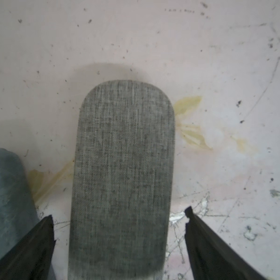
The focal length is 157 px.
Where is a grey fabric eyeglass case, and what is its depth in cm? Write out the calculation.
Location: (122, 169)
Edges: (73, 178), (171, 184)
Size in the image = sqrt((171 - 73)^2 + (184 - 178)^2) = 98 px
Actual size: about 5.8 cm
Distance from the camera = focal length * actual size / size in the image = 157 * 5.8 / 98 = 9.3 cm
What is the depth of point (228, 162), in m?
0.12
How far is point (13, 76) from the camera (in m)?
0.12
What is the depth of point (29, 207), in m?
0.11
